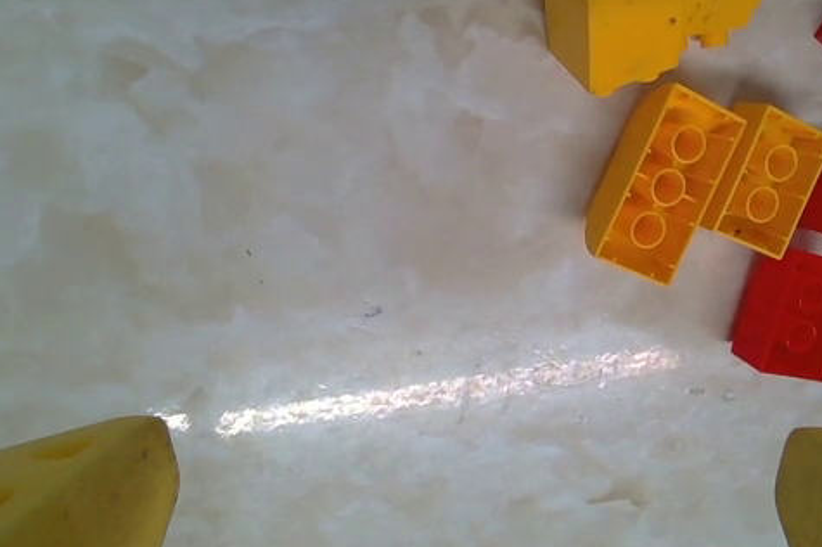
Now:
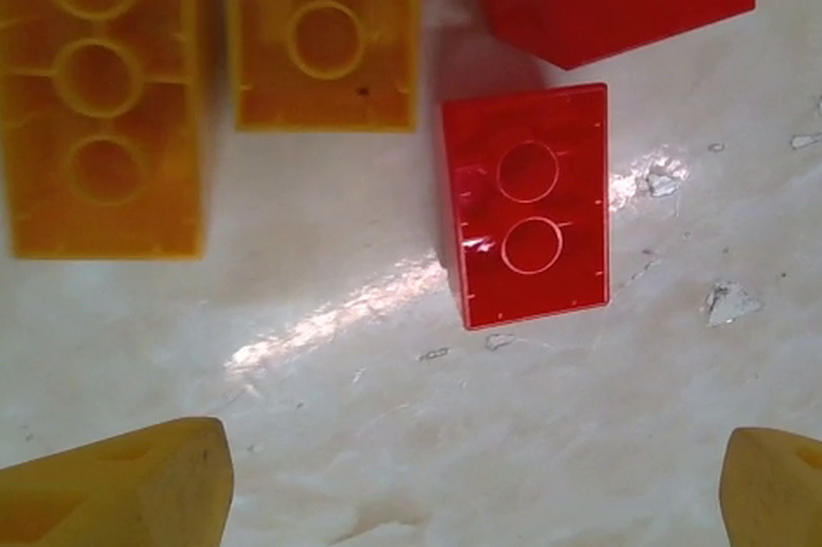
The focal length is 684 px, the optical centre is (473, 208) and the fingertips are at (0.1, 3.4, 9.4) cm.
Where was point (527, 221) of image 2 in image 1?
[804, 323]
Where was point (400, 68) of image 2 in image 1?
[787, 228]
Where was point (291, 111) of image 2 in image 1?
[737, 231]
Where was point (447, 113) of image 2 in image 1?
[792, 255]
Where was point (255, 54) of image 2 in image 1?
[734, 200]
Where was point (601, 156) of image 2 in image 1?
out of view
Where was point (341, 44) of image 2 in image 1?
[767, 207]
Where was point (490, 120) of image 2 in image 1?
[808, 266]
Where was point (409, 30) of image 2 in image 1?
[797, 212]
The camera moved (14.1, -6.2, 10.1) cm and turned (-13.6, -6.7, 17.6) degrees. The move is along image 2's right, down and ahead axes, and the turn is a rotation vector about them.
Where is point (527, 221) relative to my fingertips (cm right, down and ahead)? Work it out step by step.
Same point in image 1: (804, 323)
Lens distortion: small
With the camera's turn undone = (804, 323) rotated by (13.6, 6.7, -17.6) degrees = (906, 38)
Shift in x = 906 - 527 = 379 px
Pixels from centre = 906 - 473 = 433 px
Depth = (focal length * move right - pixels from centre * move ahead) / shift = (684 * 14.1 - 433 * 10.1) / 379 = (9644.4 - 4373.3) / 379 = 5271.1 / 379 = 13.9 cm
Right of the camera = (x - centre x) * depth / focal length = (527 - 473) * 13.9 / 684 = 1.1 cm
Down from the camera = (y - centre y) * depth / focal length = (221 - 208) * 13.9 / 684 = 0.3 cm
Offset = (right, down, depth) - fingertips = (1.1, 0.3, 13.9) - (0.1, 3.4, 9.4) = (1.0, -3.1, 4.5) cm
If I closed now, would that point be between the fingertips? no
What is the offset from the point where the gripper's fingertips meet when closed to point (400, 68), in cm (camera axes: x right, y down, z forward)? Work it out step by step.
Same point in image 1: (787, 228)
Lens distortion: small
With the camera's turn undone = (787, 228) rotated by (13.6, 6.7, -17.6) degrees = (868, -59)
Shift in x = 868 - 400 = 468 px
Pixels from centre = 868 - 473 = 395 px
Depth = (focal length * move right - pixels from centre * move ahead) / shift = (684 * 14.1 - 395 * 10.1) / 468 = (9644.4 - 3989.5) / 468 = 5654.9 / 468 = 12.1 cm
Right of the camera = (x - centre x) * depth / focal length = (400 - 473) * 12.1 / 684 = -1.3 cm
Down from the camera = (y - centre y) * depth / focal length = (68 - 208) * 12.1 / 684 = -2.5 cm
Offset = (right, down, depth) - fingertips = (-1.3, -2.5, 12.1) - (0.1, 3.4, 9.4) = (-1.4, -5.9, 2.7) cm
If I closed now, would that point be between the fingertips? no
